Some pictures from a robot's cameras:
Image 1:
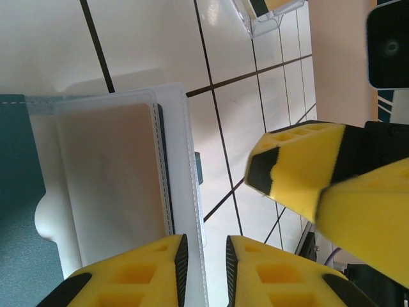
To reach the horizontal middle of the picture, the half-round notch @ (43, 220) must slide right.
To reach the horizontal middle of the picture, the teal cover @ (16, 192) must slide right.
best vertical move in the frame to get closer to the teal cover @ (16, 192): up
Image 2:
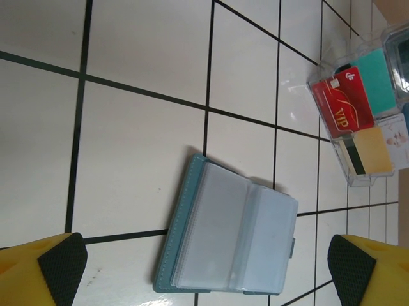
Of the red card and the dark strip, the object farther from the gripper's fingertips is the red card.
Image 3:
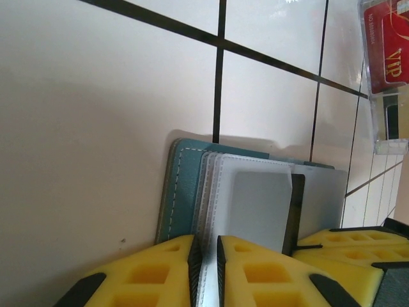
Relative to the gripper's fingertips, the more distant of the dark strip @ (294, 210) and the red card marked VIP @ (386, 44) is the red card marked VIP.
